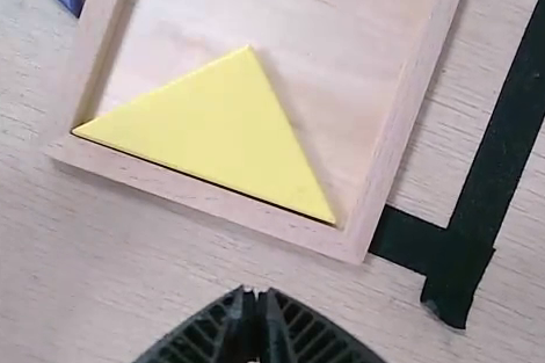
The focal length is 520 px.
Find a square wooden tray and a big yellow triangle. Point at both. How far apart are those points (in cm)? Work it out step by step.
Square wooden tray: at (346, 37), depth ≈ 18.9 cm
Big yellow triangle: at (213, 125), depth ≈ 18.1 cm
Difference across the image ≈ 5.7 cm
Depth difference = 18.9 - 18.1 = 0.8 cm
Total distance = sqrt(difference across the image^2 + depth difference^2) = sqrt(5.7^2 + 0.8^2) = 5.8 cm
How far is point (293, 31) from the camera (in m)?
0.189
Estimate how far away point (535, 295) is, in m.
0.196
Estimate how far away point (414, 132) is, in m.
0.193
